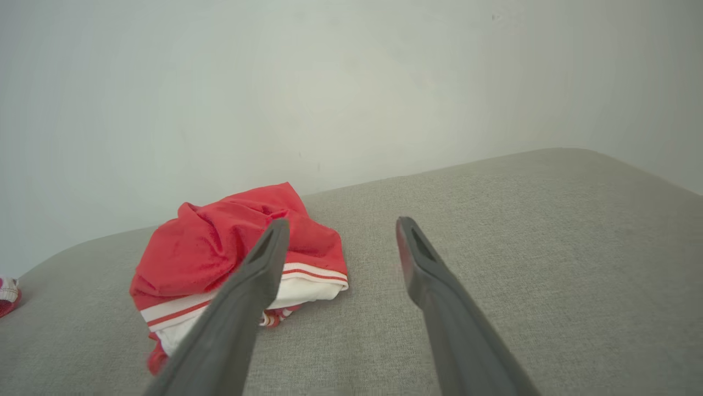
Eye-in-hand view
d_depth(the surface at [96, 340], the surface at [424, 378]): 84 millimetres.
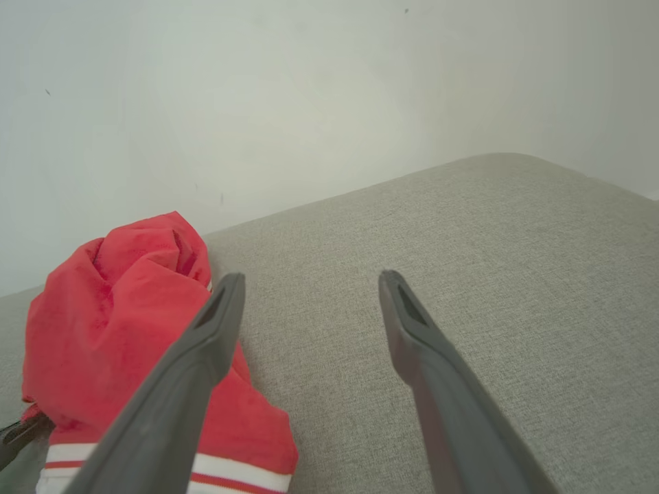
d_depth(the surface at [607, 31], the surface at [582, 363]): 389 millimetres.
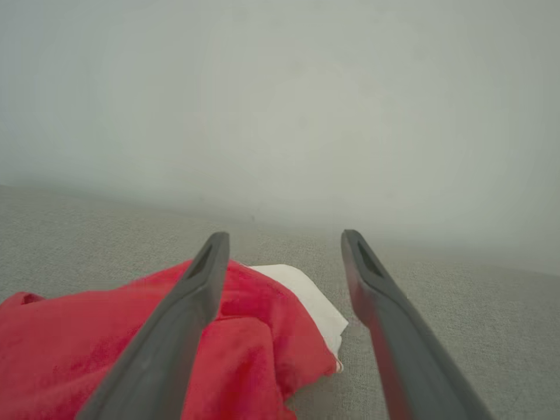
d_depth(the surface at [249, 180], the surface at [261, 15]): 122 millimetres.
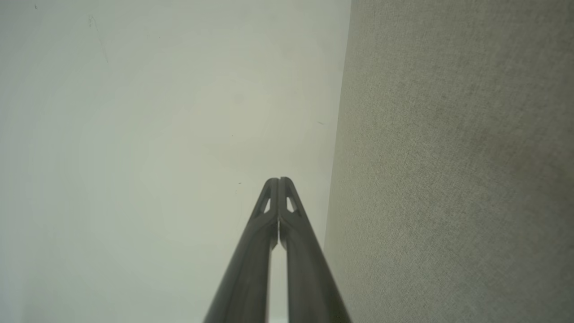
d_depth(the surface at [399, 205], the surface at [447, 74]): 65 millimetres.
